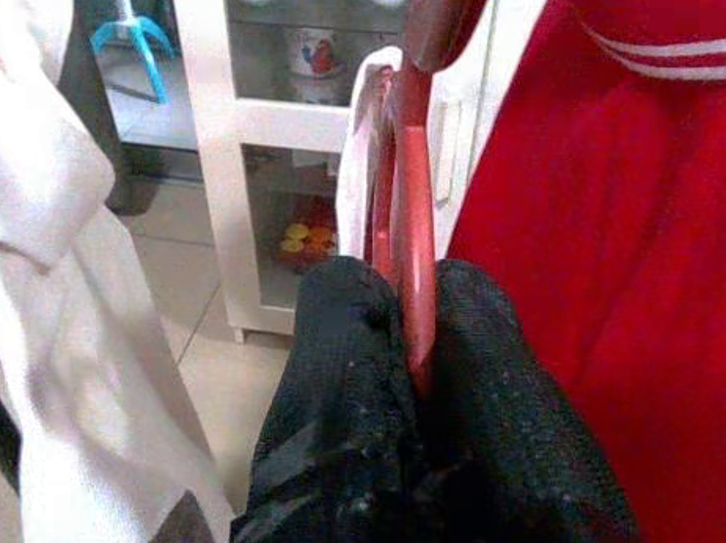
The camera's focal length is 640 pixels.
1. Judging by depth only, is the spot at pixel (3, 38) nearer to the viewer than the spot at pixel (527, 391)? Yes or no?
no
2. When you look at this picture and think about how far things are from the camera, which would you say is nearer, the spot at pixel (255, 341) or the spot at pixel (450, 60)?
the spot at pixel (450, 60)
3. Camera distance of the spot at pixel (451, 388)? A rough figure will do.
approx. 7 cm
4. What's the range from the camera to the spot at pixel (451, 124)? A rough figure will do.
approx. 77 cm
